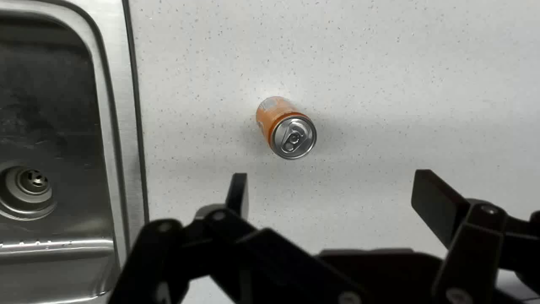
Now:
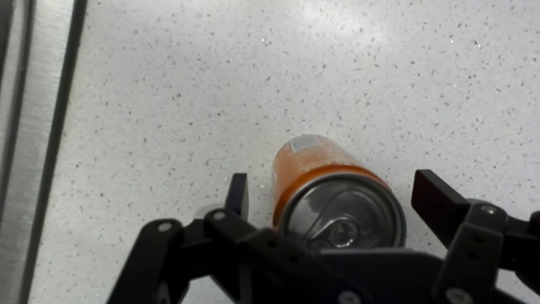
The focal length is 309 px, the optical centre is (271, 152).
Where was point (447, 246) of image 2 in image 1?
on the gripper
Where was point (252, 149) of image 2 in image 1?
[243, 112]
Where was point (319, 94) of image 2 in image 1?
[269, 75]
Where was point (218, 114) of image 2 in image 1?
[221, 99]
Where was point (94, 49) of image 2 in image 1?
[147, 84]
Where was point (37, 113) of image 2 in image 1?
[127, 126]
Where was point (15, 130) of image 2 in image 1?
[117, 138]
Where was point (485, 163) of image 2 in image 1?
[359, 86]
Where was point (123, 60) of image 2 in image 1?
[164, 86]
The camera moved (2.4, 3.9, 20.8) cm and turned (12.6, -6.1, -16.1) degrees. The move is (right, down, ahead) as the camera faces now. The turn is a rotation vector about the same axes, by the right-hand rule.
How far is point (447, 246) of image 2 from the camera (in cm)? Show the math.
Match in image 1: it moves with the camera, so can't triangulate
Depth ~ 13.4 cm
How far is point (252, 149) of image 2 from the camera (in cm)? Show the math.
Match in image 1: (243, 112)
Lens distortion: small
With the camera's turn undone = (243, 112) rotated by (-12.6, 6.1, 16.1) degrees = (278, 178)
Shift in y = 178 - 149 = 29 px
Pixels from centre = 178 - 152 = 26 px
Depth = (focal length * move down - pixels from centre * move ahead) / shift = (309 * 3.9 - 26 * 20.8) / 29 = (1205.1 - 540.8) / 29 = 664.3 / 29 = 22.9 cm
